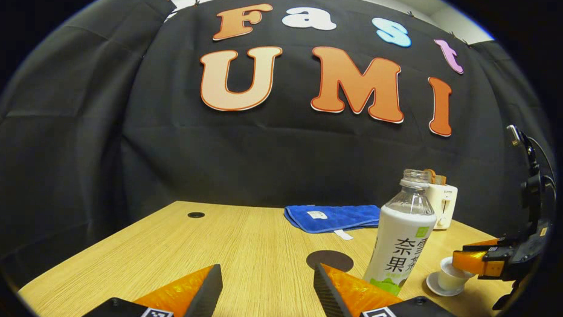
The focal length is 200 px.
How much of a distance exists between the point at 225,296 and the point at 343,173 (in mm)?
531

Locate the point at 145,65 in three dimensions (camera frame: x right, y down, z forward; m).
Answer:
(-0.630, -0.552, 0.651)

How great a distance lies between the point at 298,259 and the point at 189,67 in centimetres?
82.4

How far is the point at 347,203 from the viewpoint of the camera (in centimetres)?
61.8

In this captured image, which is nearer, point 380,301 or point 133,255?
point 380,301

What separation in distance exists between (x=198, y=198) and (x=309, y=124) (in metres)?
0.499

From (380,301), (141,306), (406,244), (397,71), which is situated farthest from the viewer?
(397,71)

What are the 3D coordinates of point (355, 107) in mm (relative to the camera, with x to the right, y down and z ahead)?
(250, -199, 596)

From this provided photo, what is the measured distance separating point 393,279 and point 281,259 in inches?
8.87

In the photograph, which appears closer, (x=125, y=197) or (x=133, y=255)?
(x=133, y=255)

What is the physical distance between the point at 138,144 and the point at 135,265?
0.660 meters

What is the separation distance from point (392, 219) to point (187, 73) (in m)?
0.820

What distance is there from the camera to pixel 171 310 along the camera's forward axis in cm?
5.6

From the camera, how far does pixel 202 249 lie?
1.007 feet

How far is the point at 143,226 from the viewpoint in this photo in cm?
36.7

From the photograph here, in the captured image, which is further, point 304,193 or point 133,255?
point 304,193

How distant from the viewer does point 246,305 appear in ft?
0.557

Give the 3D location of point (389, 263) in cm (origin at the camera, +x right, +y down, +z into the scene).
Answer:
(10.1, 10.1, 12.7)

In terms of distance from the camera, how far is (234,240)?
1.202 ft

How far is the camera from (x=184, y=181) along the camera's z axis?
0.657m

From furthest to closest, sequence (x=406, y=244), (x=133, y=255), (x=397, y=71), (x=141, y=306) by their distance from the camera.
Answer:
(x=397, y=71) → (x=133, y=255) → (x=406, y=244) → (x=141, y=306)

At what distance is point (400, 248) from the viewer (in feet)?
0.407

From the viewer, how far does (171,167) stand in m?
0.657
